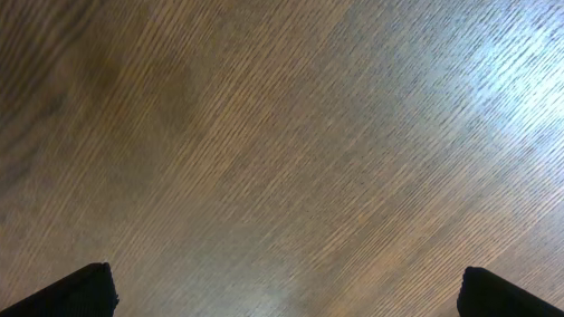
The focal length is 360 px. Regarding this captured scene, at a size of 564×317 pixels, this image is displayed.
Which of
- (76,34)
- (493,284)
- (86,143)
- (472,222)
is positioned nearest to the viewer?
(493,284)

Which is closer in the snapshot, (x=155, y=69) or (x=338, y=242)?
(x=155, y=69)

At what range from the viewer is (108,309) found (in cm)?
9.5

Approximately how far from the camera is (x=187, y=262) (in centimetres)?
25.1

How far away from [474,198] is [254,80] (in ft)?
0.52

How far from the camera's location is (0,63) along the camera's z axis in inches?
7.60

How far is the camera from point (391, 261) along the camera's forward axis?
252mm

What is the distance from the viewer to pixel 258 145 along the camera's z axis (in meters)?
0.21

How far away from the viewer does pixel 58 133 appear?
210mm

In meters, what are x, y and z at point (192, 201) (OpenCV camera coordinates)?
(-0.056, 0.027, 0.230)

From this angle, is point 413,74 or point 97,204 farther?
point 97,204

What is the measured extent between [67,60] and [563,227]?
32.3 centimetres

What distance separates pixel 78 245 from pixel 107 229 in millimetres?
25

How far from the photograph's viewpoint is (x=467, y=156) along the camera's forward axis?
21.8cm

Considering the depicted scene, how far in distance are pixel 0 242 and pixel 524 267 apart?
361 mm

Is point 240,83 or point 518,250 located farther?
point 518,250

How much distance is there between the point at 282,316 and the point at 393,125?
0.17 meters

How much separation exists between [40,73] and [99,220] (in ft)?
0.32

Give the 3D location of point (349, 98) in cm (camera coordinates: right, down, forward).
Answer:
(3.8, -3.4, 20.3)

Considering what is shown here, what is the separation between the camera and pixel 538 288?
26.3 cm

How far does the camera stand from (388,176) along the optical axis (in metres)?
0.22

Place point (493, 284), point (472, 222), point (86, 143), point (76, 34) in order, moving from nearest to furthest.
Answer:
point (493, 284)
point (76, 34)
point (86, 143)
point (472, 222)

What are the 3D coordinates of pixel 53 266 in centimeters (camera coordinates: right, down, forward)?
(-15.9, 7.5, 25.2)
